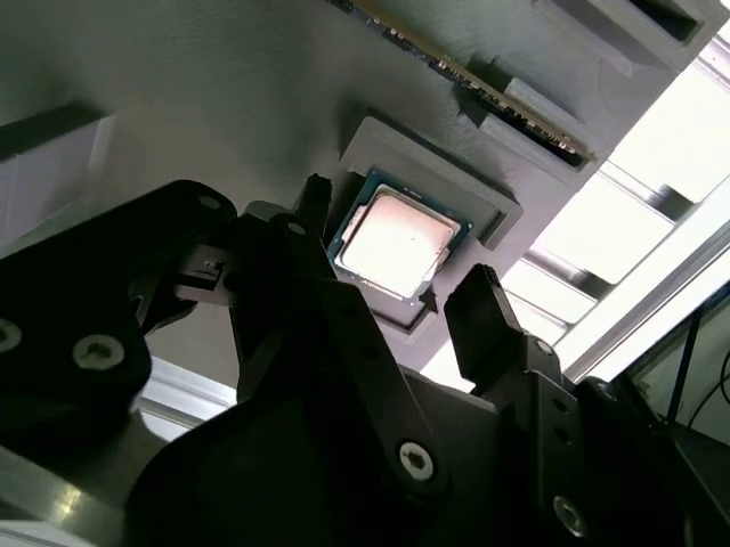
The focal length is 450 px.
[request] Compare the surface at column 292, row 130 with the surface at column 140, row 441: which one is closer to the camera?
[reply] The surface at column 140, row 441.
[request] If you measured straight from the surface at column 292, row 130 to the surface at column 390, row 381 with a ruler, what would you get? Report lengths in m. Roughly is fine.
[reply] About 0.09 metres.
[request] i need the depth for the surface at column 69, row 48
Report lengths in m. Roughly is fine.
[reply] About 0.13 metres.
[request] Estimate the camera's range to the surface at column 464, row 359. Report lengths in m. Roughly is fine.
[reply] About 0.13 metres.
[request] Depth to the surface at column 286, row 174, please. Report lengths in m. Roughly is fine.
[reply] About 0.15 metres.
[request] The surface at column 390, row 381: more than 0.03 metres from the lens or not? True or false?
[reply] True.
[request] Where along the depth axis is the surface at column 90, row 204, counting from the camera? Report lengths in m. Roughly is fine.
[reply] About 0.16 metres.
